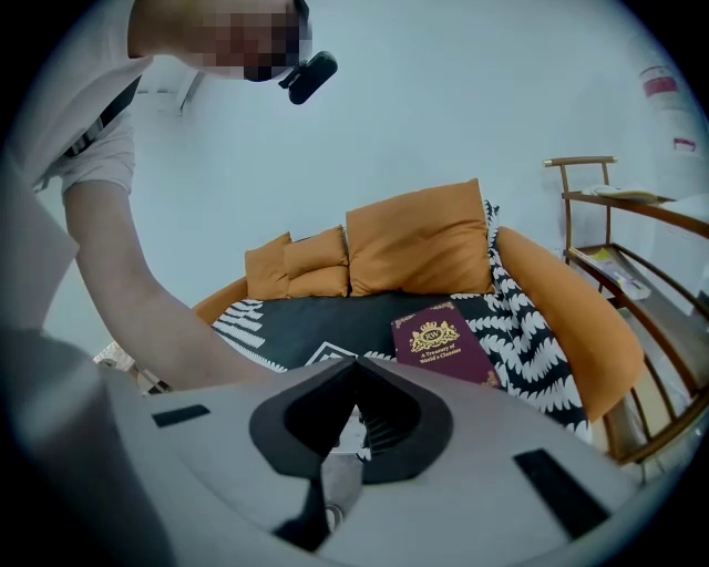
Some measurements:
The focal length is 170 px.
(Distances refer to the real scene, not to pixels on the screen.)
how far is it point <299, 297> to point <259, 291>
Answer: About 39.9 centimetres
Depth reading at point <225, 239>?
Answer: About 138.8 centimetres
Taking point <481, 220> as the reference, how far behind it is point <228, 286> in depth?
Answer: About 65.6 centimetres
